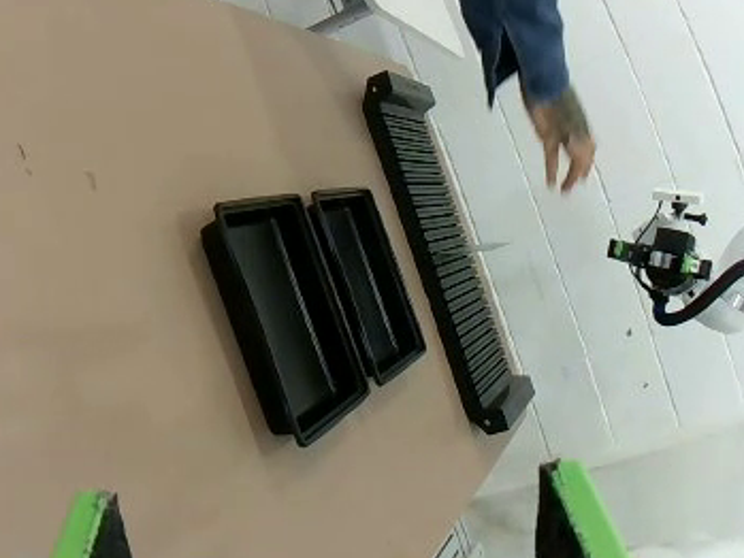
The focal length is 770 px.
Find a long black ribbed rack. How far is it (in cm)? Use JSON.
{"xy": [495, 395], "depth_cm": 99.5}
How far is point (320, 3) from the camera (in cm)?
240.5
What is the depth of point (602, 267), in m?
2.030
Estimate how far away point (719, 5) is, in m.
1.810
